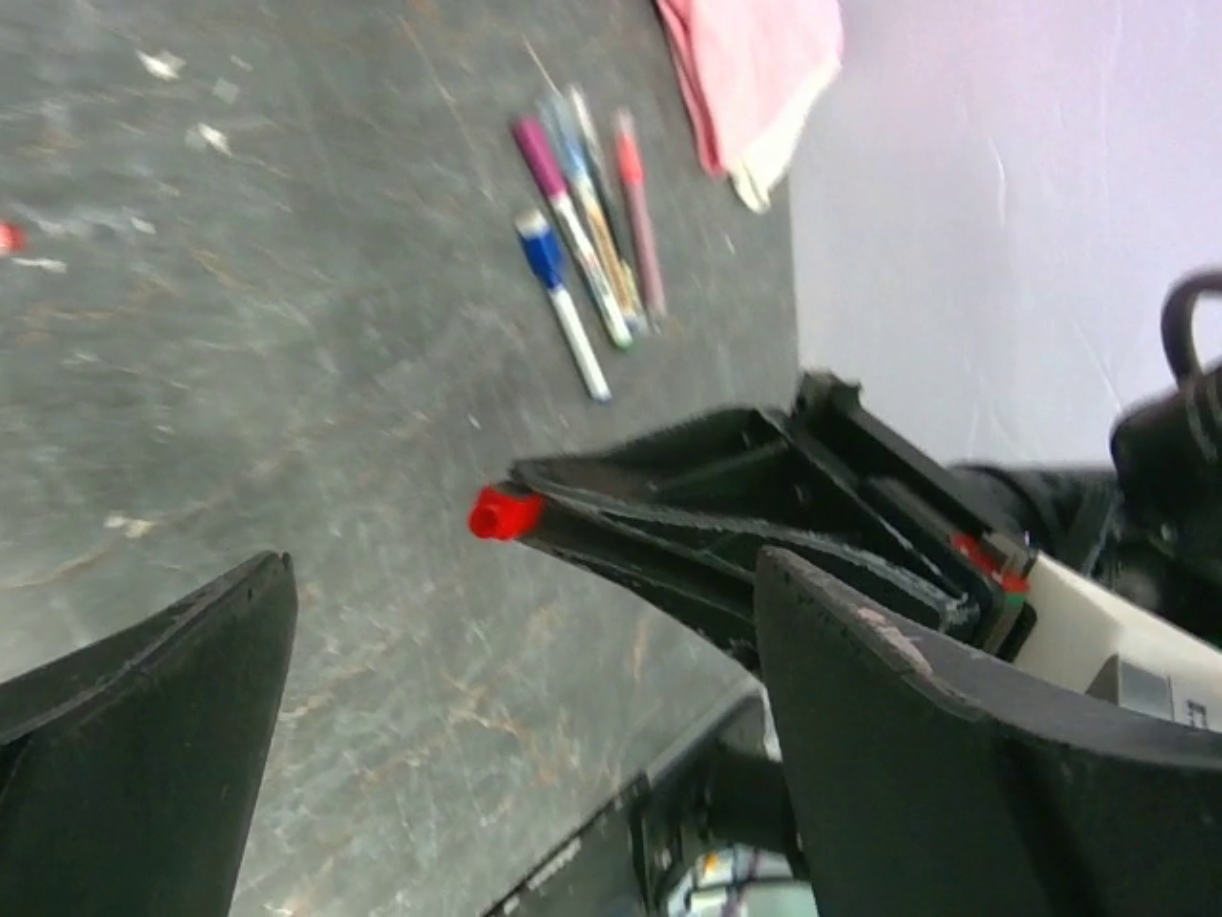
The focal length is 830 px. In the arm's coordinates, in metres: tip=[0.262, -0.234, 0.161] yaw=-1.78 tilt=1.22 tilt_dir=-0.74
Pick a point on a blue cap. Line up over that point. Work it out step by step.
Blue cap: pixel (539, 239)
Spot straight below the gripper: (103, 548)
Offset right in the image ≈ 0.199 m
Offset up in the image ≈ 0.141 m
Image right, in the arm's axes = (cos(yaw), sin(yaw)) = (cos(-1.78), sin(-1.78)) = (-0.208, -0.978)
Image up, in the arm's axes = (-sin(yaw), cos(yaw)) = (0.978, -0.208)
Move = offset right × image right + offset up × image up = 0.199 × (-0.208, -0.978) + 0.141 × (0.978, -0.208) = (0.097, -0.224) m
Target = tip + move = (0.262, -0.234) + (0.097, -0.224) = (0.359, -0.458) m
Length of the move = √(0.097² + (-0.224)²) = 0.244 m
Lined up already (within 0.02 m)? 0.244 ≥ 0.02, so no
